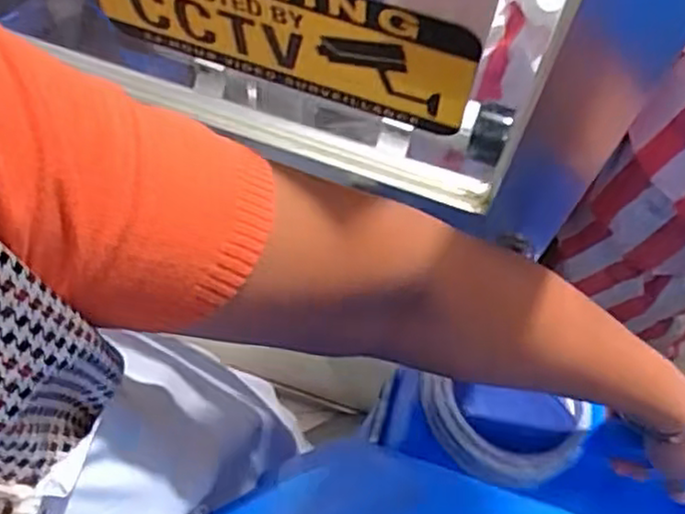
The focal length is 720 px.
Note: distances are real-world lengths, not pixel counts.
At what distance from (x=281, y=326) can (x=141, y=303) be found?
0.082m

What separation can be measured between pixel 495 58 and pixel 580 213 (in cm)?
36.9

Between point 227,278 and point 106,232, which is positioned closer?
point 106,232

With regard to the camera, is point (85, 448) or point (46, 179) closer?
point (46, 179)

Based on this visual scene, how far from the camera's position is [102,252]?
0.229 metres

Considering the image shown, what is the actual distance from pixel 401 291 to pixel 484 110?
0.210 m

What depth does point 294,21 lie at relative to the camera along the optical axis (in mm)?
379

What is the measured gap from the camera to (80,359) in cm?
23.9

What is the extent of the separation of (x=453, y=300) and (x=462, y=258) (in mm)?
21

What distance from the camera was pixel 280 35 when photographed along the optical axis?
39.5 centimetres

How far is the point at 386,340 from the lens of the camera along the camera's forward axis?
0.352 meters

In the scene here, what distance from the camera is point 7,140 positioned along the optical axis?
201 millimetres

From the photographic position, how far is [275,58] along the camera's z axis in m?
0.419

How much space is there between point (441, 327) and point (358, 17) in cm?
16.1

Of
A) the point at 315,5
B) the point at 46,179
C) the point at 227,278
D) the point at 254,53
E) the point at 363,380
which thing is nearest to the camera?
the point at 46,179

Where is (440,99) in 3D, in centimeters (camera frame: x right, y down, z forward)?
(5.5, -8.8, 39.4)

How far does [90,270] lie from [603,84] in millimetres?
270

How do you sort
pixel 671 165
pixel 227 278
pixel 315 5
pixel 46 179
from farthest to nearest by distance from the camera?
1. pixel 671 165
2. pixel 315 5
3. pixel 227 278
4. pixel 46 179

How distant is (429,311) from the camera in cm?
33.7

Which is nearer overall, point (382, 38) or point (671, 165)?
point (382, 38)

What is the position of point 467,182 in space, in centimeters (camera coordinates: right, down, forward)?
(8.5, -5.0, 48.0)

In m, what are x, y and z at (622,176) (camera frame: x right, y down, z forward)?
(0.368, -0.106, 0.923)

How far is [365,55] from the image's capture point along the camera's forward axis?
0.383 m
